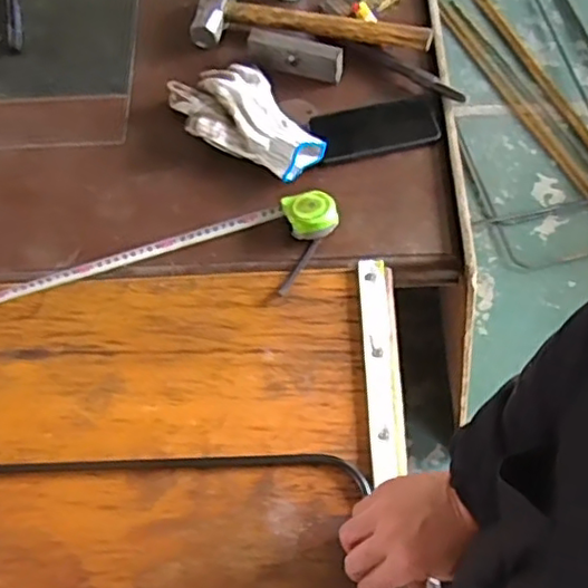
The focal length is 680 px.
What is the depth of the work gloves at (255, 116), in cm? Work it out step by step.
Opposite edges: (200, 73), (295, 179)
Actual span ≈ 17.6 cm
Span in pixels = √((295 - 200)² + (179 - 73)²) = 142 px
Depth = focal length · actual span / span in pixels = 680 · 17.6 / 142 = 84.3 cm
